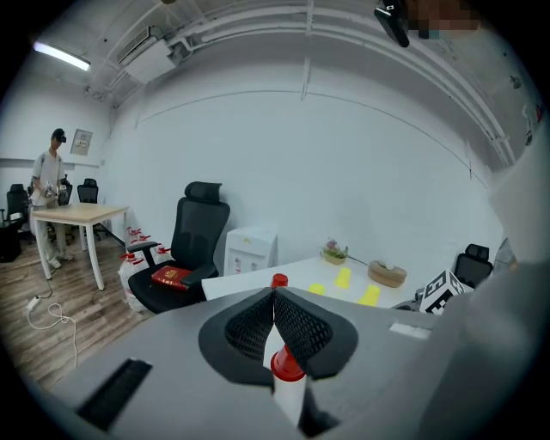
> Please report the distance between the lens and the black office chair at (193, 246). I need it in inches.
36.5 inches from the camera.
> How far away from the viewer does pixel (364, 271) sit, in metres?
Depth: 0.685 metres.
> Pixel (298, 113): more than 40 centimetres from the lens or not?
Yes.
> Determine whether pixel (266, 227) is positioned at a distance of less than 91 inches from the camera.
Yes.
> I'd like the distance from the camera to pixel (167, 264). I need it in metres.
It's roughly 0.881 metres from the lens.
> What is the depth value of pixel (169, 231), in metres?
Around 1.239 metres.
